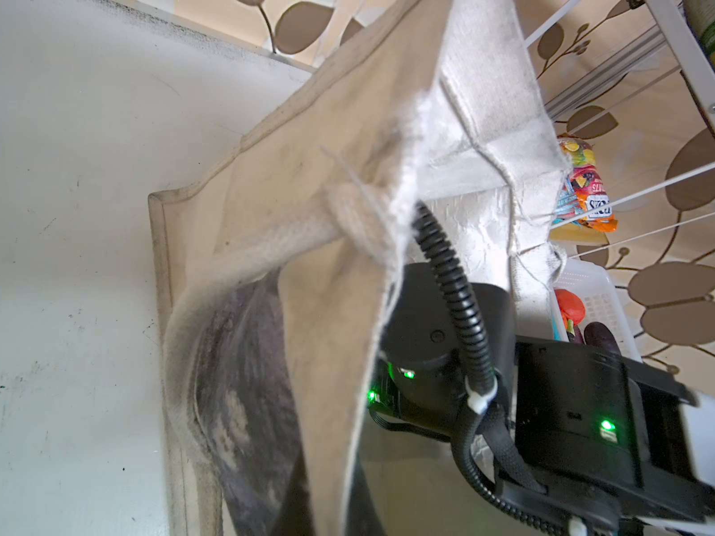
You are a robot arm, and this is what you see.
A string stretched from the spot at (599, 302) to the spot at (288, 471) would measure 74.9 centimeters.
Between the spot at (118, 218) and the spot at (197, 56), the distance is 25.2 centimeters.
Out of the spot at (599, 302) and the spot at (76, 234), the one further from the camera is the spot at (599, 302).
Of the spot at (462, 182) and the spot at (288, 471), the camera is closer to the spot at (288, 471).
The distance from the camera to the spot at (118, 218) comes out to 28.3 centimeters.
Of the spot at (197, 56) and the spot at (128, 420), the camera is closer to the spot at (128, 420).
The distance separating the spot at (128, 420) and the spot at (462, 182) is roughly 32.3 centimeters.
